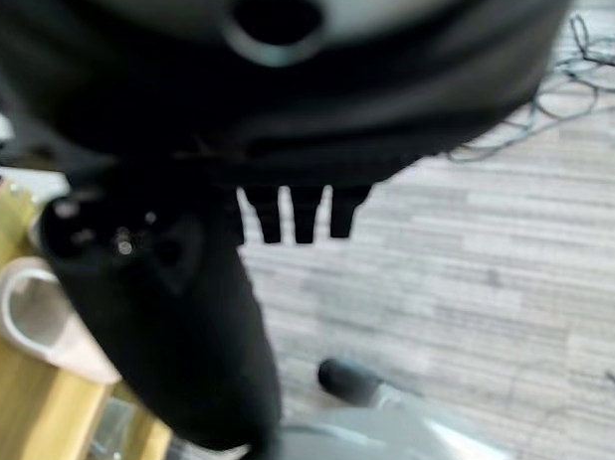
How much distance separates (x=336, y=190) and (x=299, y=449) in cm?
10.4

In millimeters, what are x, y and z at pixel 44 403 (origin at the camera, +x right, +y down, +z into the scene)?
(-324, 214, 352)

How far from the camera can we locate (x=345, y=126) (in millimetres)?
57

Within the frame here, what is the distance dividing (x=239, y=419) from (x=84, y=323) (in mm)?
55

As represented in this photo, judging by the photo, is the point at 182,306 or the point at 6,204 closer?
the point at 182,306

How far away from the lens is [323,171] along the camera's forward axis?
6.9 centimetres

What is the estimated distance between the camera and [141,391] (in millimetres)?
79

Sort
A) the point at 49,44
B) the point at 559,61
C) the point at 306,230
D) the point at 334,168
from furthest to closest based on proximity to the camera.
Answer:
1. the point at 559,61
2. the point at 306,230
3. the point at 334,168
4. the point at 49,44

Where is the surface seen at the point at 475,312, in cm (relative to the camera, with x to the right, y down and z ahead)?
(30.3, 14.9, 53.7)

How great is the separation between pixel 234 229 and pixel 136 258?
0.115 ft

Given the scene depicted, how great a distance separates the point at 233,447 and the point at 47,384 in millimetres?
415

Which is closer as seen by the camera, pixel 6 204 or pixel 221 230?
pixel 221 230

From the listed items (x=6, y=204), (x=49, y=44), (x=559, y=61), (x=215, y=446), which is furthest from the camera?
(x=559, y=61)

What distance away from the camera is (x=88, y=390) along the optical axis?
1.142 feet

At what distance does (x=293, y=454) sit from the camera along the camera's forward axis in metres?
0.115

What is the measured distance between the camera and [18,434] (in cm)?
34.4

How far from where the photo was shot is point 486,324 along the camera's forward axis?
0.526 meters

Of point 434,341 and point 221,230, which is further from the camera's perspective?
point 434,341

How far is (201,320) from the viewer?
7.4cm

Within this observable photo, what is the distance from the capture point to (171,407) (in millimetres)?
82

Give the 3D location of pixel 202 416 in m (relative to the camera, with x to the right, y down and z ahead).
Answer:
(-0.031, 0.055, 0.086)

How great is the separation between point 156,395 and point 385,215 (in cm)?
61.5

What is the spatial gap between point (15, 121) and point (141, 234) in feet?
0.104
